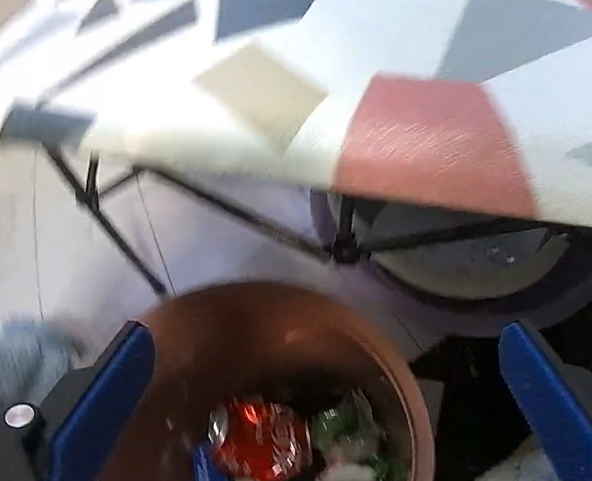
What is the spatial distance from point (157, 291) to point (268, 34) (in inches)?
23.18

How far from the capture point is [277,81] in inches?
8.42

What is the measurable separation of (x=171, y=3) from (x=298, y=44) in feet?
0.532

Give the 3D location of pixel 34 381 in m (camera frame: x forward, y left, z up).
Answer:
(0.389, 0.285, -0.157)

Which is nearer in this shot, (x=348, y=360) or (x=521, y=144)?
(x=521, y=144)

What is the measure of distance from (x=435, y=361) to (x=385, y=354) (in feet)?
1.121

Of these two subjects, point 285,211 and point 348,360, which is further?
point 285,211

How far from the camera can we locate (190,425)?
413 mm

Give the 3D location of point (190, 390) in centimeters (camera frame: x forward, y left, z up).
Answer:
(40.0, 10.5, -14.8)

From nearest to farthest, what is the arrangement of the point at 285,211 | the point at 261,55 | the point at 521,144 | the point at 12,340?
the point at 521,144 → the point at 261,55 → the point at 12,340 → the point at 285,211

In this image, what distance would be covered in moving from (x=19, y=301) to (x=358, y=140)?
35.78 inches

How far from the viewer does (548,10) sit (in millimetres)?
218

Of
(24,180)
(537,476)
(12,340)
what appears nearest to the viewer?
(537,476)

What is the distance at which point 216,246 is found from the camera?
0.787 meters

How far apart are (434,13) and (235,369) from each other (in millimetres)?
359

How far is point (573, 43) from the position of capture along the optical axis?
193mm

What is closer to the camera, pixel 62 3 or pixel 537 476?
pixel 537 476

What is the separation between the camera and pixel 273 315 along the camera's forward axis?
0.350m

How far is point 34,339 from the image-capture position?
16.90 inches

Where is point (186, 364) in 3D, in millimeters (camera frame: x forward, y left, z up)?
(376, 100, -113)

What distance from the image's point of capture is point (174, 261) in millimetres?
786

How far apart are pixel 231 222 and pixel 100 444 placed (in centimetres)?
74.1

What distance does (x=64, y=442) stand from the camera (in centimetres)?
6.7
